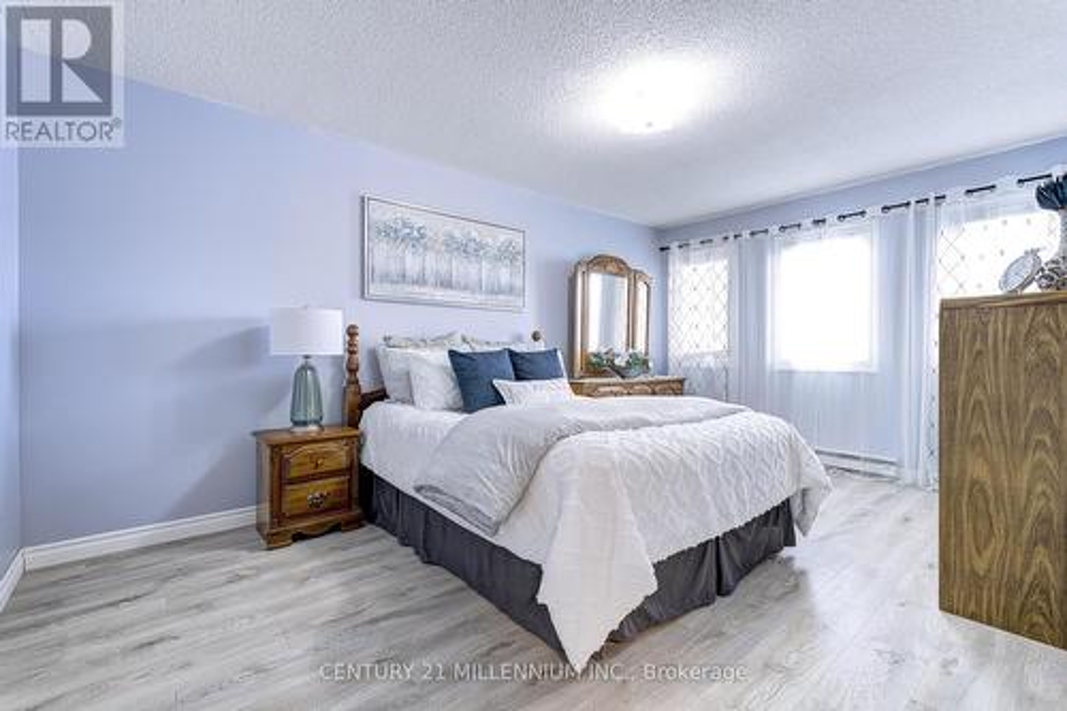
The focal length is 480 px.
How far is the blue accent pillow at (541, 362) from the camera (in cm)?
327.9
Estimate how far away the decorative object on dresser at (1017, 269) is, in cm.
182.1
